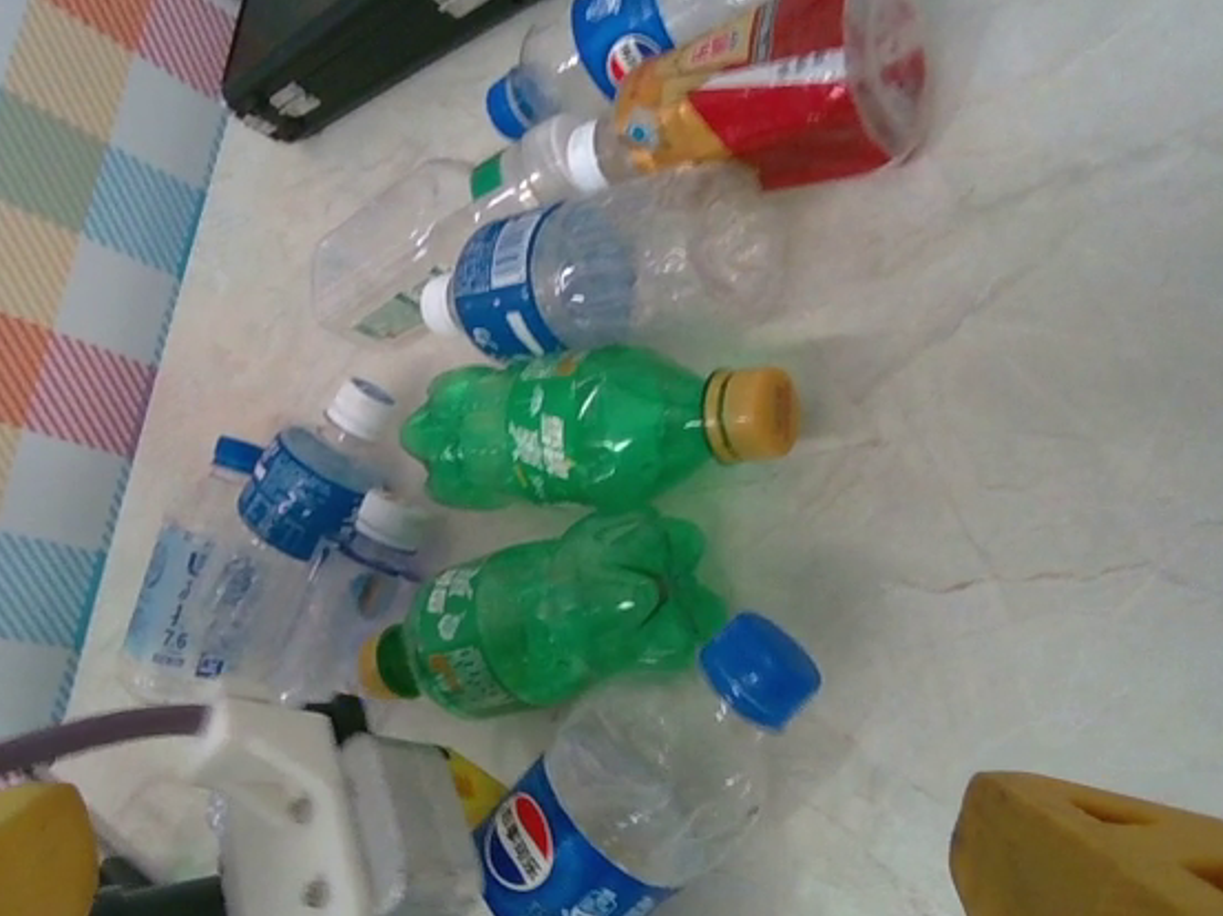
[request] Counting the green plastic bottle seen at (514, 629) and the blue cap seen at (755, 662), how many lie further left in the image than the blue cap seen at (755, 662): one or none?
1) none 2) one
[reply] 2)
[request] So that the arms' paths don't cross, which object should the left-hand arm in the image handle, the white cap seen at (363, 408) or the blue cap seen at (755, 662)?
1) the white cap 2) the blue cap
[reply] 1)
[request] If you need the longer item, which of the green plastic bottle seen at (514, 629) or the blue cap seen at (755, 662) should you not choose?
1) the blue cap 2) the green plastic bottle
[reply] 1)
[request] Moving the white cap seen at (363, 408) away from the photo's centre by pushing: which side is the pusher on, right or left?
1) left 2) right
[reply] 2)
